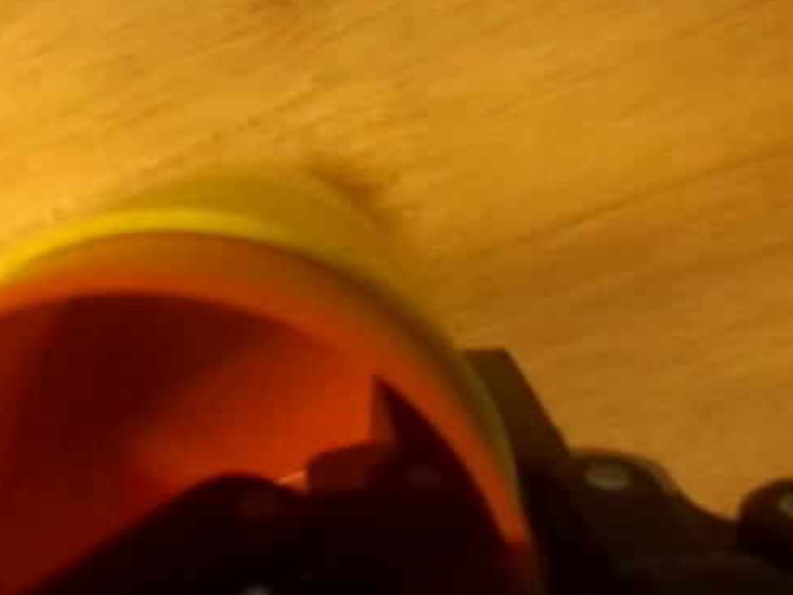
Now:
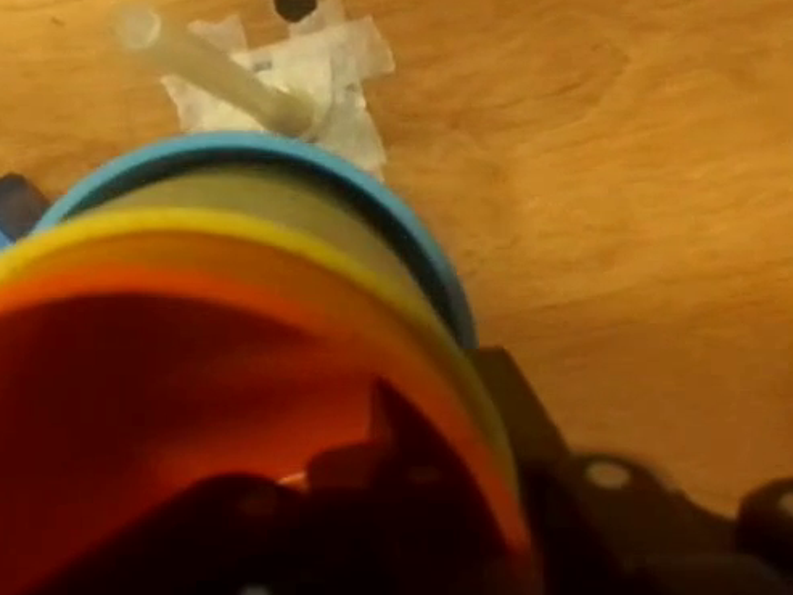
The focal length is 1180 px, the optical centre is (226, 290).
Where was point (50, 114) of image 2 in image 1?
out of view
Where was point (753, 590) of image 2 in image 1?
on the gripper
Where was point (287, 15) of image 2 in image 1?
out of view
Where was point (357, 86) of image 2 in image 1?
out of view
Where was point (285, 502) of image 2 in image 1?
on the gripper
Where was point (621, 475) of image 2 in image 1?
on the gripper
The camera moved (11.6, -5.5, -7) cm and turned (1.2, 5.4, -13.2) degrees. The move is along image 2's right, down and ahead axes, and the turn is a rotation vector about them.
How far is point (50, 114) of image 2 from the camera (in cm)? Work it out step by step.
In image 1: out of view, so can't triangulate
Depth by eye ≈ 26.8 cm
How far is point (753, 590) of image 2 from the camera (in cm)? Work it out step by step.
In image 1: it moves with the camera, so can't triangulate
Depth by eye ≈ 10.0 cm
